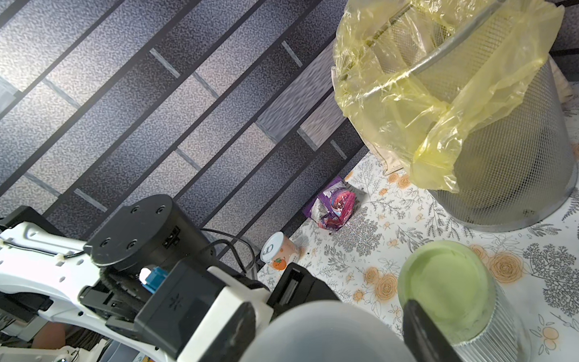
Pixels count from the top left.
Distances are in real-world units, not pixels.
The Euclidean distance from the spot at (x=415, y=269) to the spot at (x=74, y=179) measures 28 in.
The camera sees the spot at (x=415, y=269) at a depth of 10 in.
Measured from the camera, the spot at (x=142, y=126) is 25 in away.
As the crow flies, the spot at (x=142, y=126) to the spot at (x=505, y=262) is 28 in.
